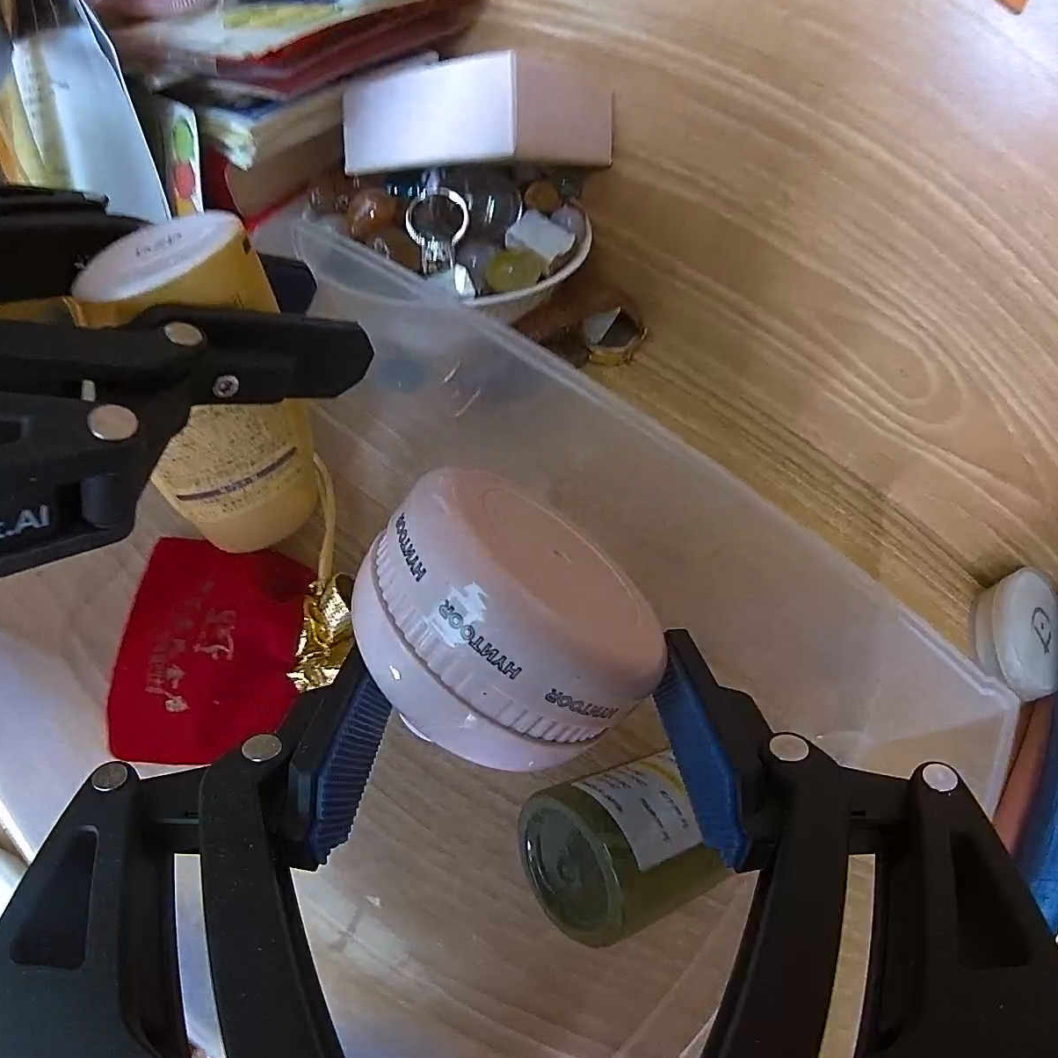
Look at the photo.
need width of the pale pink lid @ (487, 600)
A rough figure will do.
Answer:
5 cm
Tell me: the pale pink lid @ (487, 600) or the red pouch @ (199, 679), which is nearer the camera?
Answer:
The pale pink lid
